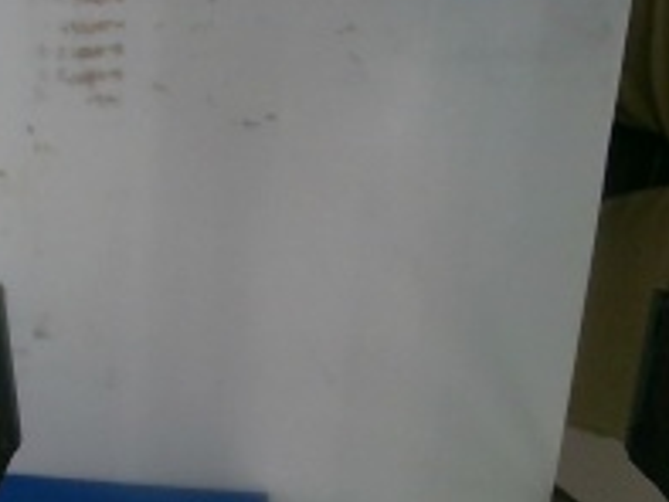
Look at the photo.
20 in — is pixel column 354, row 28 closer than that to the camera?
Yes.
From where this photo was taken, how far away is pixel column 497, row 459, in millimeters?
About 370 mm.
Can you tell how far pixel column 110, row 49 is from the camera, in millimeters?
About 332 mm.
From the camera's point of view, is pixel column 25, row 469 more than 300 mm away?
Yes.
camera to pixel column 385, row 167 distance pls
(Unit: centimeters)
About 34.6 cm.
